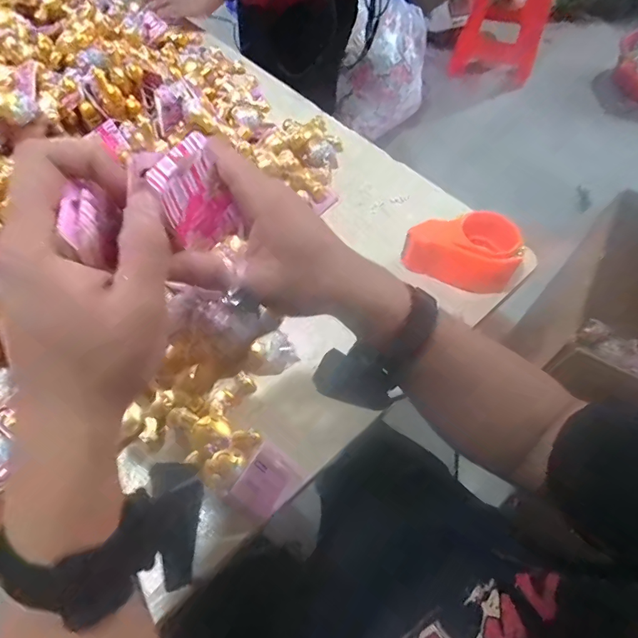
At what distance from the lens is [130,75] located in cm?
66.2

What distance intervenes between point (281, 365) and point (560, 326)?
47.8 cm

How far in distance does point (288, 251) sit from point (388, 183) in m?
0.485

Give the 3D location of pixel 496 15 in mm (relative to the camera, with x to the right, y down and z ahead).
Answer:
(876, -1494, 2146)

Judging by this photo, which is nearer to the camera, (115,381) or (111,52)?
(115,381)

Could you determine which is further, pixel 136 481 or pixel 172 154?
pixel 136 481

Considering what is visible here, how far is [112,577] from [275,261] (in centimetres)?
18.6

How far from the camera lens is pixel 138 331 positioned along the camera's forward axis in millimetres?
207

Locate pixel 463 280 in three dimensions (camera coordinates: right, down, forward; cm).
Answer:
(19.4, -5.2, 58.8)

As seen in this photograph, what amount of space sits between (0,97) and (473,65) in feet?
7.685

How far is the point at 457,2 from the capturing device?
82.32 inches

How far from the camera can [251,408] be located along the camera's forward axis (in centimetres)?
49.3

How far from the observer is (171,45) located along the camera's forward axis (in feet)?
2.751

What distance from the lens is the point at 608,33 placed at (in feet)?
6.966

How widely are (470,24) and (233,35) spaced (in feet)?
5.226

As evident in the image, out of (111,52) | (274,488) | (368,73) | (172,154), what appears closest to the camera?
(172,154)

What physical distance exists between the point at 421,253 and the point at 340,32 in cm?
76.3

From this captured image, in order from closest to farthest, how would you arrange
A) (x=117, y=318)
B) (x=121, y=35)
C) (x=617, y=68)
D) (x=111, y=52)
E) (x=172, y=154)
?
1. (x=117, y=318)
2. (x=172, y=154)
3. (x=111, y=52)
4. (x=121, y=35)
5. (x=617, y=68)

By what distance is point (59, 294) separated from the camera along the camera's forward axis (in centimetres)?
18.7

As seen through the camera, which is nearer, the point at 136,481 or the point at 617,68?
the point at 136,481

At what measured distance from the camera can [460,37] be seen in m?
2.294

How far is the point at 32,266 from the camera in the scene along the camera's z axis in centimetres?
18.5

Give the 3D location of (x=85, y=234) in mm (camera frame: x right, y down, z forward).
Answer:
(-107, -39, 201)
